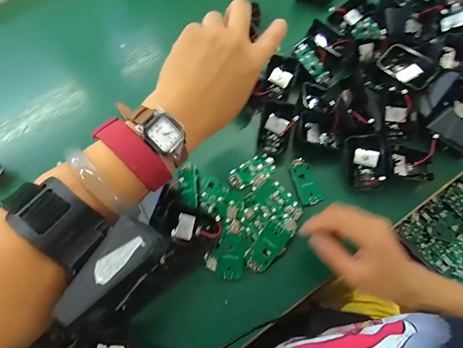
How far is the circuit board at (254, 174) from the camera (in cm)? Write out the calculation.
Endpoints: (231, 186), (274, 160)
True span ≈ 6.8 cm
Apparent span = √((274 − 231)² + (186 − 160)²) = 50 px
Focal length ≈ 290 px
Depth = focal length × true span ÷ apparent span = 290 × 6.8 ÷ 50 = 39.4 cm
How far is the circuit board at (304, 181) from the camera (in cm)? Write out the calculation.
Endpoints: (295, 158), (314, 204)
True span ≈ 6.6 cm
Apparent span = √((314 − 295)² + (204 − 158)²) = 50 px
Depth = focal length × true span ÷ apparent span = 290 × 6.6 ÷ 50 = 38.3 cm
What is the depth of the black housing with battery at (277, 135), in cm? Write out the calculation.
Endpoints: (294, 105), (274, 159)
True span ≈ 7.9 cm
Apparent span = √((294 − 274)² + (159 − 105)²) = 58 px
Depth = focal length × true span ÷ apparent span = 290 × 7.9 ÷ 58 = 39.5 cm
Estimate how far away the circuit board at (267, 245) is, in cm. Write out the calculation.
Endpoints: (290, 222), (254, 272)
True span ≈ 7.3 cm
Apparent span = √((290 − 254)² + (272 − 222)²) = 62 px
Depth = focal length × true span ÷ apparent span = 290 × 7.3 ÷ 62 = 34.1 cm
